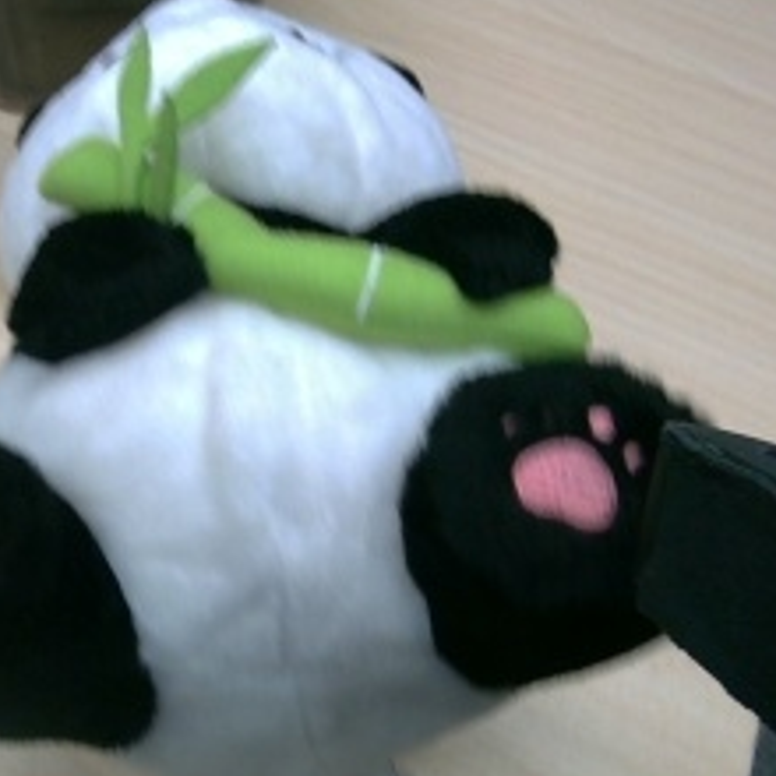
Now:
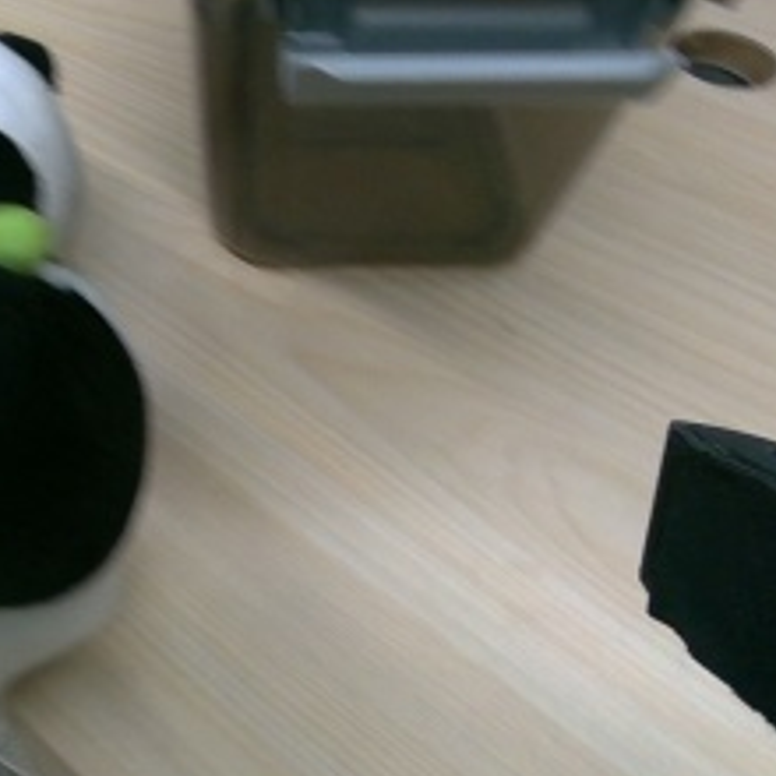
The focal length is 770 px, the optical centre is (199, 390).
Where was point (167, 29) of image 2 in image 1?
out of view
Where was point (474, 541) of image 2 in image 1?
hidden
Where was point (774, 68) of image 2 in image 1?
out of view
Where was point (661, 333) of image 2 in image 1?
hidden
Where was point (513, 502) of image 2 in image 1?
hidden
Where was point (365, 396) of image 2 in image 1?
hidden
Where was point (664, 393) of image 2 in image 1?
hidden
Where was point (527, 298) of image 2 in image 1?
hidden
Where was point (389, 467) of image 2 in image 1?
hidden
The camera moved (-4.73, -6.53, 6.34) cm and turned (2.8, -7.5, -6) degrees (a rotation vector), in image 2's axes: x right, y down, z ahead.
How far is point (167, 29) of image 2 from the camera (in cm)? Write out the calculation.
Same point in image 1: out of view, so can't triangulate
Depth by eye ≈ 37.9 cm
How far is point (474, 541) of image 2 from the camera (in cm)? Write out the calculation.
Same point in image 1: hidden, so can't triangulate
Depth by eye ≈ 22.7 cm
